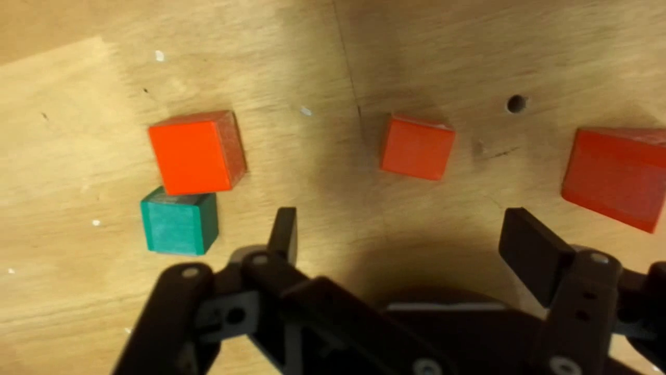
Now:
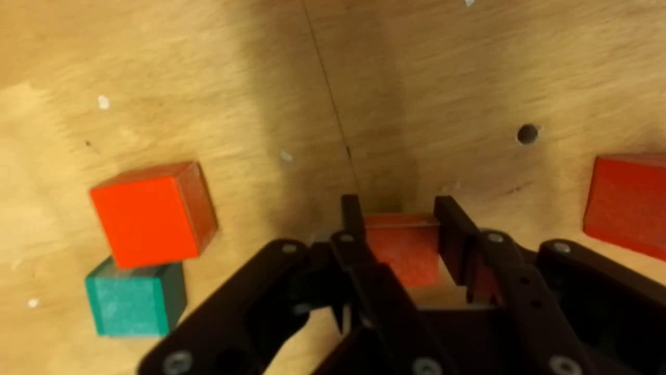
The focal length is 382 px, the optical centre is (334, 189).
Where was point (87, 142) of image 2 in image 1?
[145, 89]
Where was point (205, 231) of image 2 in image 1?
[237, 171]
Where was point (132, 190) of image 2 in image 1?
[181, 129]
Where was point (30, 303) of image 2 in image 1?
[94, 222]
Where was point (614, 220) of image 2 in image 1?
[586, 184]
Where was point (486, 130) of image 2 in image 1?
[480, 98]
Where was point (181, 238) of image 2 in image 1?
[217, 171]
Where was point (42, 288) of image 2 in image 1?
[104, 210]
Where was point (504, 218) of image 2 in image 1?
[492, 179]
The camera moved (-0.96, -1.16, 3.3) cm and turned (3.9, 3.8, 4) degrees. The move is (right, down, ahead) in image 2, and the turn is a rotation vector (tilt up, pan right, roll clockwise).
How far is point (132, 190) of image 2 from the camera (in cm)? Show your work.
In image 1: (181, 129)
Lens distortion: small
With the camera's turn undone = (181, 129) rotated by (-3.9, -3.8, -4) degrees = (149, 166)
Shift in y = 166 − 190 = -24 px
Pixels from centre = 166 − 189 = -23 px
Depth = (focal length × move down − pixels from centre × move ahead) ÷ shift = (382 × (-1.16) − (-23) × 3.3) ÷ (-24) = (-443.12 − (-75.9)) ÷ (-24) = -367.22 ÷ (-24) = 15.3 cm
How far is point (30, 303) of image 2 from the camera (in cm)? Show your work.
In image 1: (94, 222)
Lens distortion: small
With the camera's turn undone = (94, 222) rotated by (-3.9, -3.8, -4) degrees = (58, 269)
Shift in y = 269 − 303 = -34 px
Pixels from centre = 269 − 189 = 80 px
Depth = (focal length × move down − pixels from centre × move ahead) ÷ shift = (382 × (-1.16) − 80 × 3.3) ÷ (-34) = (-443.12 − 264) ÷ (-34) = -707.12 ÷ (-34) = 20.8 cm
